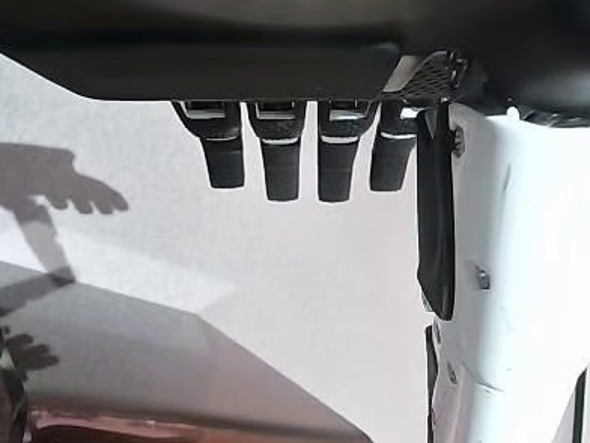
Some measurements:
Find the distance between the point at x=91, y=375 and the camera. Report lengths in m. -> 0.246 meters
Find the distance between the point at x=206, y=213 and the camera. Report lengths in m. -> 0.593 meters
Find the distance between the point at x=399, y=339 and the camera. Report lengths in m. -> 0.817 meters
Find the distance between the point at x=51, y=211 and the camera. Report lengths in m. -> 0.486 meters
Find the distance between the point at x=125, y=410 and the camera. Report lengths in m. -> 0.222 meters
